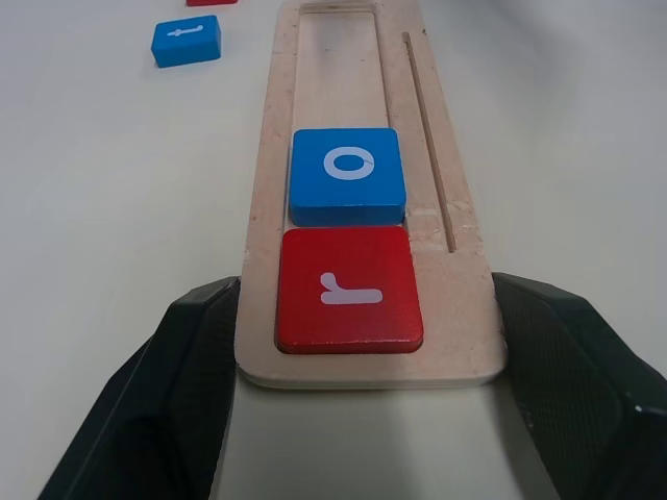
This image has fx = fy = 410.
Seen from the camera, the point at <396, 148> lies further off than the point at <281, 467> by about three centimetres.
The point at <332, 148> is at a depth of twelve centimetres.
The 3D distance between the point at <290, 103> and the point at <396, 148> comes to five centimetres.
